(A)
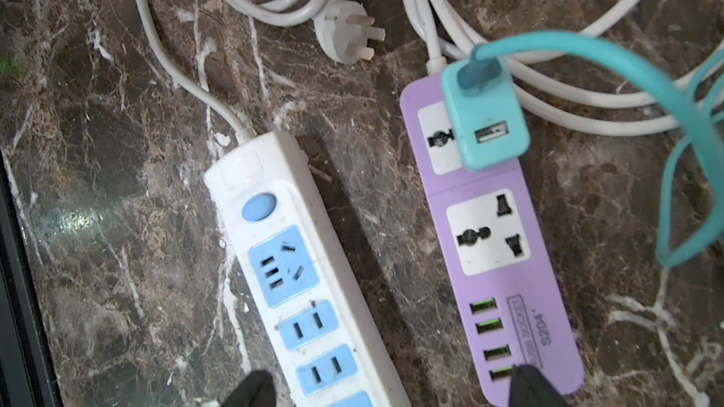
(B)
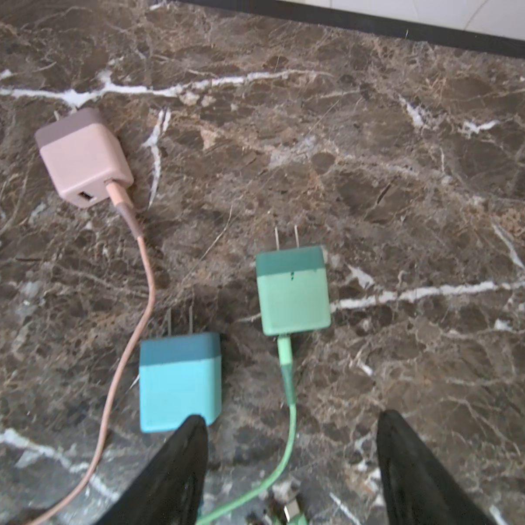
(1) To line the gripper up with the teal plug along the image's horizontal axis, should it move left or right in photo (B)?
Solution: left
